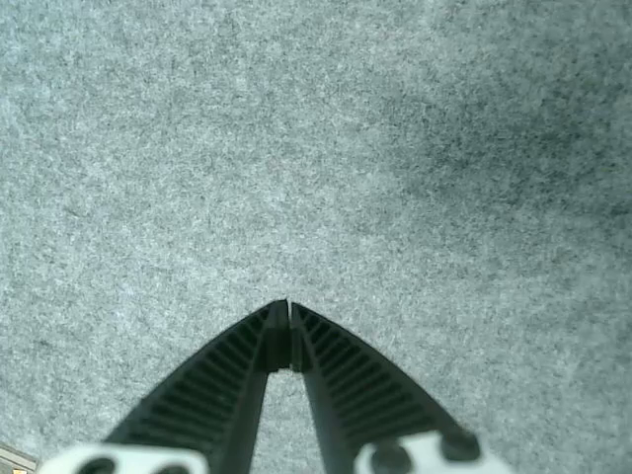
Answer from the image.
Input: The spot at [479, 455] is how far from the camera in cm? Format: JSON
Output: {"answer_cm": 7.2}
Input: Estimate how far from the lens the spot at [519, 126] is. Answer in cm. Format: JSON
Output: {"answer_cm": 19.7}
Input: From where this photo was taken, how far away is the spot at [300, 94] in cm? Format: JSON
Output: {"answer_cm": 20.9}
